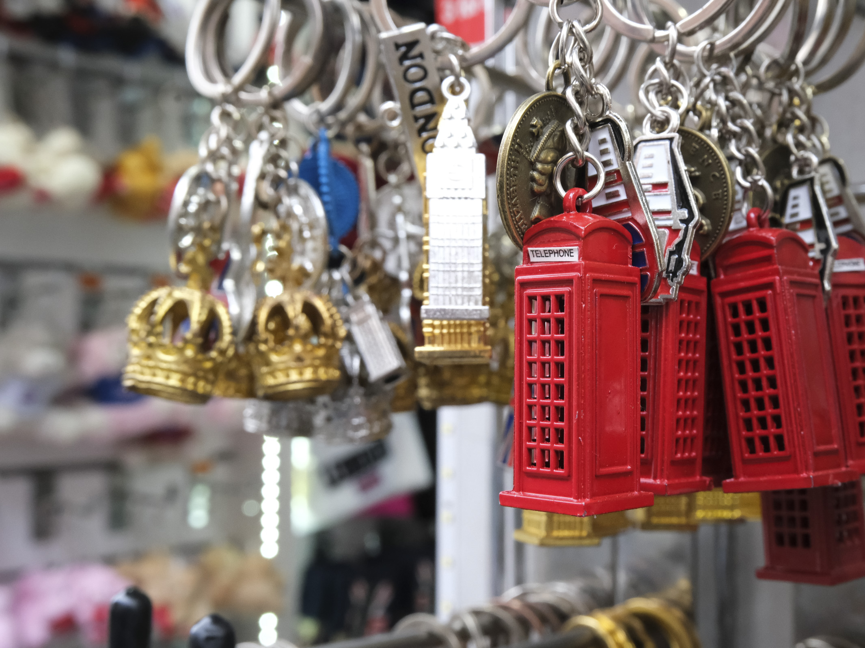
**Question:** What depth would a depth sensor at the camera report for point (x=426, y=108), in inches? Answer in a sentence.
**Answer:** Point (x=426, y=108) sits about 8.4 inches away.

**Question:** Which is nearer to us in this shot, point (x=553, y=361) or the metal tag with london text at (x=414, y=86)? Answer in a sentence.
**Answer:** Point (x=553, y=361) sits closer.

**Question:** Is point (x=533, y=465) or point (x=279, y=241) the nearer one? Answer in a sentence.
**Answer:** Point (x=533, y=465) is nearer the lens.

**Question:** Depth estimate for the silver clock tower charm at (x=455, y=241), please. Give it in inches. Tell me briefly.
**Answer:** Approximately 7.4 inches.

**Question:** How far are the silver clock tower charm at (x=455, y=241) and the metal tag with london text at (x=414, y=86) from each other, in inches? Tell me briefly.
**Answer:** ~1.6 inches

